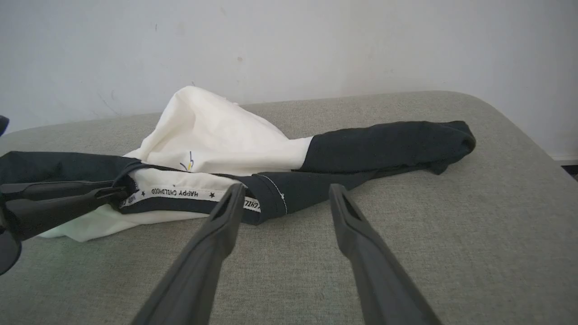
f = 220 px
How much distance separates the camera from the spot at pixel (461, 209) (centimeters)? 21cm
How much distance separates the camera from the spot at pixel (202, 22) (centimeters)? 43cm
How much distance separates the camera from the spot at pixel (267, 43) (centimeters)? 45cm
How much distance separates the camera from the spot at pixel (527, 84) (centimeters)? 47cm
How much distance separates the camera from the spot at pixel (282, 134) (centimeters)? 30cm
